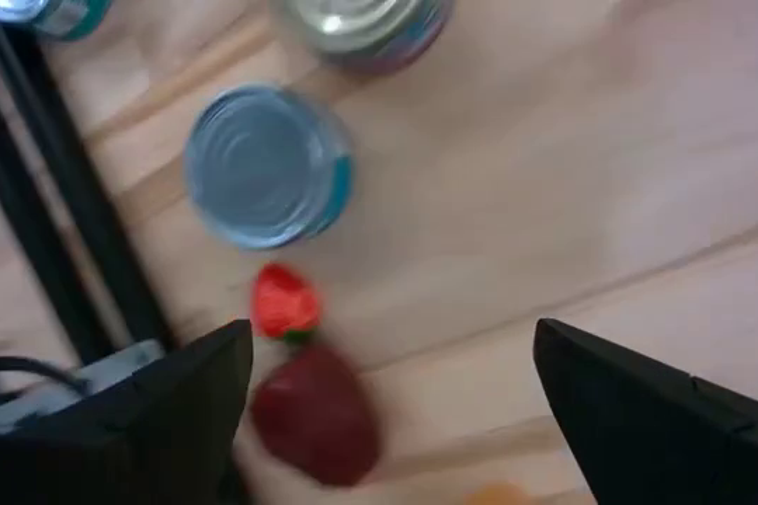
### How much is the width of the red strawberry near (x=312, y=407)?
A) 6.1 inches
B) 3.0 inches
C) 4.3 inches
B

